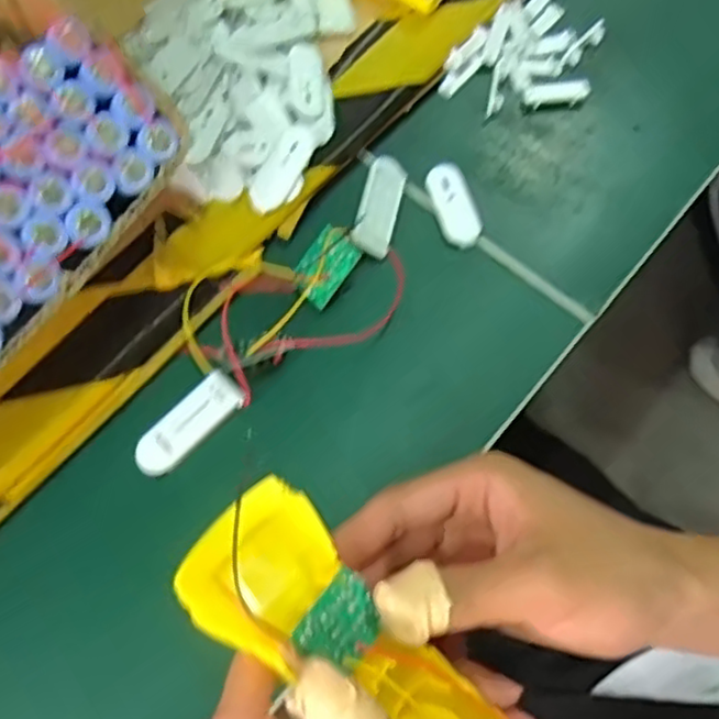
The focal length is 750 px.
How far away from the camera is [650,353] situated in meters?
1.100

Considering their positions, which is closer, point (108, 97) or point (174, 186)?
point (108, 97)

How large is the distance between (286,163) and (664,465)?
87.7 centimetres

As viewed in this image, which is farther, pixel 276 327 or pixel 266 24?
pixel 266 24

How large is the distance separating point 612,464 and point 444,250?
0.795 meters

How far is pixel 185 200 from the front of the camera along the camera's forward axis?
397 millimetres

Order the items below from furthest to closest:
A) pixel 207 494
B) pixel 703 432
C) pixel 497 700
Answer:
pixel 703 432
pixel 207 494
pixel 497 700

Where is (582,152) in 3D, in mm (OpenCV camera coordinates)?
(124, -116, 422)

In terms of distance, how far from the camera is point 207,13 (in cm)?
42.1

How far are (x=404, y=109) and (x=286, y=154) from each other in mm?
79

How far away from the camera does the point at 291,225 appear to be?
0.404 m

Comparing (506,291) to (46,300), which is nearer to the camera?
(46,300)

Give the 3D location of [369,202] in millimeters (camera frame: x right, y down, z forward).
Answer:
(6, -84, 406)

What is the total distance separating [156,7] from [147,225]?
156mm

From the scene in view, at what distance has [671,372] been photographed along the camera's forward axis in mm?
1121

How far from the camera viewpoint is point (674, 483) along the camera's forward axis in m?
1.085

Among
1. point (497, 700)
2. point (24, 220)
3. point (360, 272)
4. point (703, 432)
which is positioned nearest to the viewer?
point (497, 700)

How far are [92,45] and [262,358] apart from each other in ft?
0.518

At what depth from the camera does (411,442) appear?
0.367 m

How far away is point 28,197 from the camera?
0.316m

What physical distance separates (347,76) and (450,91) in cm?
6.0

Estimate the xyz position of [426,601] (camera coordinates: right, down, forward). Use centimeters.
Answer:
(2.3, 8.3, 25.8)

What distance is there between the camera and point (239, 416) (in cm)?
37.1
